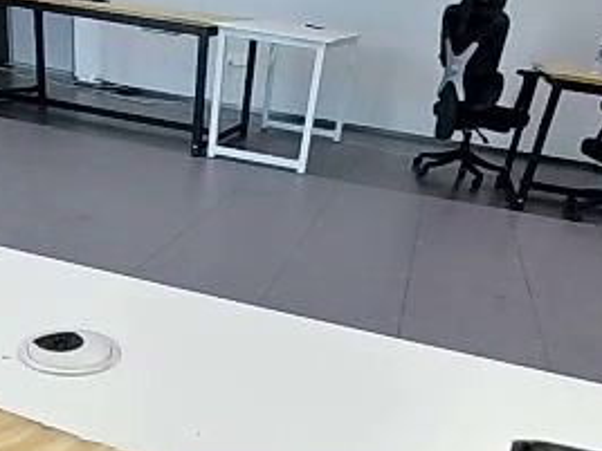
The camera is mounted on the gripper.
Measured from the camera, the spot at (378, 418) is 35.4 centimeters away.
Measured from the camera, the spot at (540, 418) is 37.8 centimeters away.
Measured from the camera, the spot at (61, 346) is 37.9 centimeters away.
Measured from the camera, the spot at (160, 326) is 41.9 centimeters away.
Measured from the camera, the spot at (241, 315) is 44.8 centimeters away.
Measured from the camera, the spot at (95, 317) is 42.2 centimeters away.
